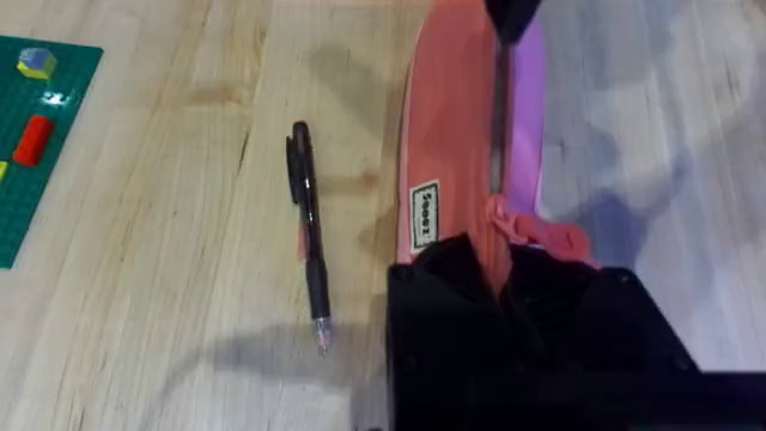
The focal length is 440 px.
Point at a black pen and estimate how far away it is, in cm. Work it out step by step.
Location: (302, 174)
Endpoints: (295, 122), (323, 353)
Size in the image = sqrt((323 - 295)^2 + (353 - 122)^2) = 233 px
Physical size ≈ 14.5 cm
Depth = focal length * physical size / size in the image = 440 * 14.5 / 233 = 27.4 cm
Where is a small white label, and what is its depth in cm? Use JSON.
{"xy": [424, 193], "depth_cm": 21.2}
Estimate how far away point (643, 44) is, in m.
0.325
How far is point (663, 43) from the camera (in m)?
0.326
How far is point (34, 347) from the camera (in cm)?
24.2
